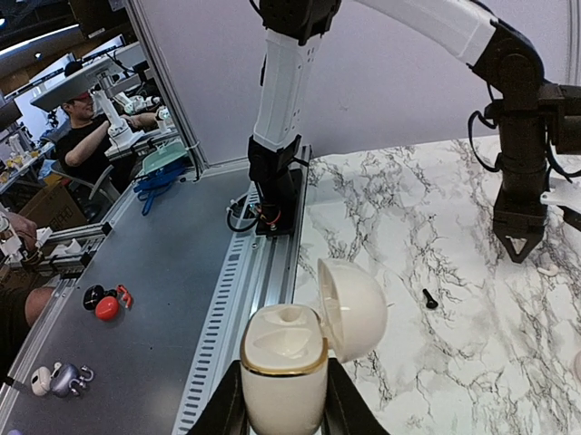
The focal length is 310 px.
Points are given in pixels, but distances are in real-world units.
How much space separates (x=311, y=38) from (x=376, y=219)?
11.69 inches

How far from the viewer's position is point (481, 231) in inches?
16.07

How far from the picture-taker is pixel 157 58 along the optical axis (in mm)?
639

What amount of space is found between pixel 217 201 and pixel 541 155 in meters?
0.600

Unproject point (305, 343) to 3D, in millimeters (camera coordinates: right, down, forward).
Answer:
(6, 35, 81)

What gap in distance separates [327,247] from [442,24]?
349 mm

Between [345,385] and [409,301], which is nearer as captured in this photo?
[345,385]

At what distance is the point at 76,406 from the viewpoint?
0.342 meters

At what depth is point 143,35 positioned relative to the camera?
60.0 cm

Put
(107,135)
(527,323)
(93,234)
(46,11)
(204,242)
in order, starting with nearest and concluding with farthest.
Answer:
(527,323), (204,242), (93,234), (107,135), (46,11)

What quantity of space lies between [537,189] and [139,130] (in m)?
1.400

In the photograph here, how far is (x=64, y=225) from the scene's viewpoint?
7.252 ft

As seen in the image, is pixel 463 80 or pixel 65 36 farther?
pixel 65 36

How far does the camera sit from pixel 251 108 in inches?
28.05

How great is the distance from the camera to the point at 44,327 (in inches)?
19.48

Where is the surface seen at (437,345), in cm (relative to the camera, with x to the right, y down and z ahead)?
(17.6, 14.8, 30.5)

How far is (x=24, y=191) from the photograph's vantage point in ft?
7.673
